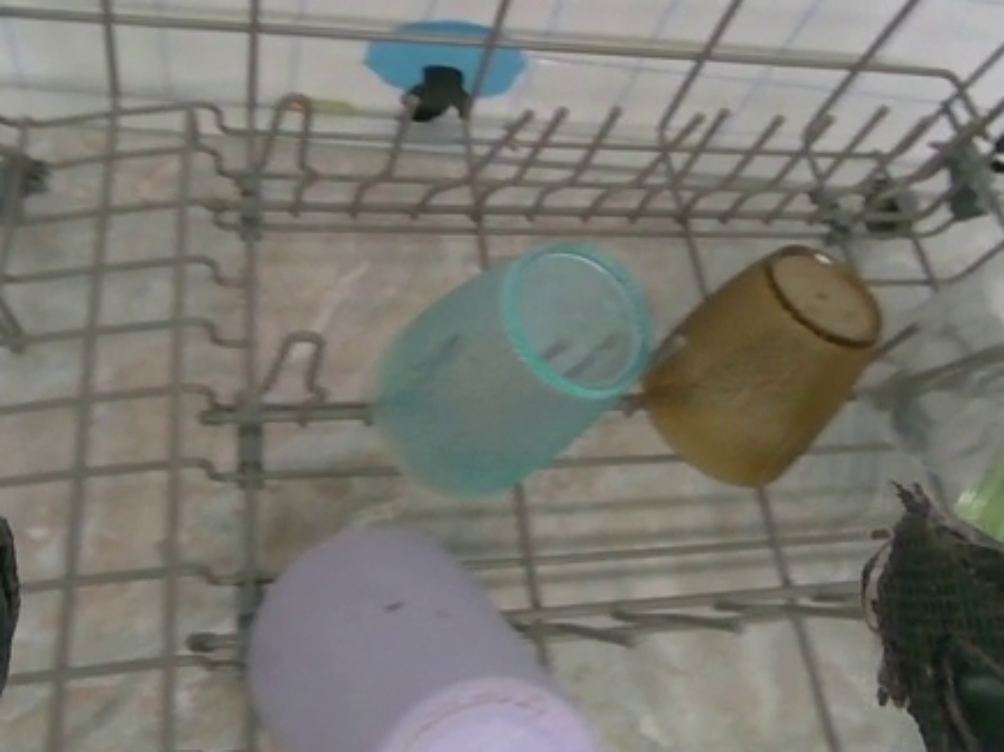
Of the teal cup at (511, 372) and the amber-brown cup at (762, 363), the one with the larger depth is the amber-brown cup.
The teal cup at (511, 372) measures 6.4 centimeters across.
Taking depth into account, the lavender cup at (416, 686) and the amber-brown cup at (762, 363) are 18.6 centimeters apart.
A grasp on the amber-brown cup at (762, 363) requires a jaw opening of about 6.4 centimeters.
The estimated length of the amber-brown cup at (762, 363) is 9.7 centimeters.
